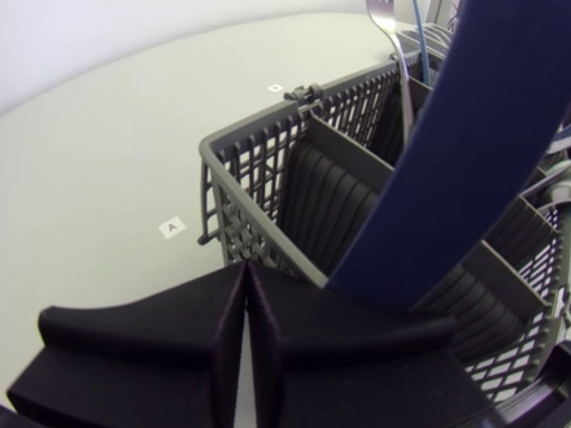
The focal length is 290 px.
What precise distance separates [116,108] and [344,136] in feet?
0.965

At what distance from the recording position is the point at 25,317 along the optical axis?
0.473 feet

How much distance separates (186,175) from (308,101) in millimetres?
138

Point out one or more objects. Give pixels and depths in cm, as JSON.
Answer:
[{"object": "small white label", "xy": [170, 225], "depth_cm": 21.4}]

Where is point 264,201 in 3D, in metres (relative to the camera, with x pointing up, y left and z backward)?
(0.007, 0.013, -0.173)

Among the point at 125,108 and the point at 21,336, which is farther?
the point at 125,108

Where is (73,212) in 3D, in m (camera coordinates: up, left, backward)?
(-0.002, 0.182, -0.207)

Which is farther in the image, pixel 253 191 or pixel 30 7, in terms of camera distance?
pixel 30 7

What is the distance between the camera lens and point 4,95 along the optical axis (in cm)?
27.8

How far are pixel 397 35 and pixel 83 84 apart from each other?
0.530 m

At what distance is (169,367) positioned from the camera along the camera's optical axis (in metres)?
0.040

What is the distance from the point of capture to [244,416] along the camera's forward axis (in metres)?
0.141

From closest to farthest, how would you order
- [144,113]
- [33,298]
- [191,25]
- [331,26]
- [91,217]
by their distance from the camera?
[33,298], [91,217], [144,113], [191,25], [331,26]

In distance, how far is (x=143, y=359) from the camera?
39 mm

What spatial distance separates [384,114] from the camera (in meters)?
0.232

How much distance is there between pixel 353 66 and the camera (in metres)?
0.426

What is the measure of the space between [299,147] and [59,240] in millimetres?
203

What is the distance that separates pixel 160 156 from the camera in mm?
258
